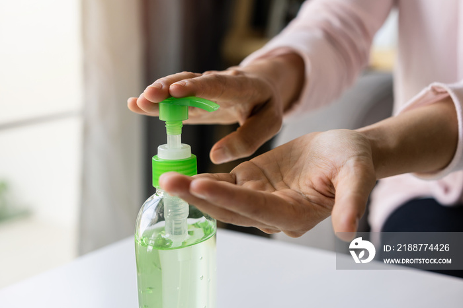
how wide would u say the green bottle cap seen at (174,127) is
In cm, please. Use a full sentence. To fit around the green bottle cap seen at (174,127), the fingers should spread 2.7 cm.
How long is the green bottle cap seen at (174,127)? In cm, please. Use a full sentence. The longest visible dimension of the green bottle cap seen at (174,127) is 6.8 cm.
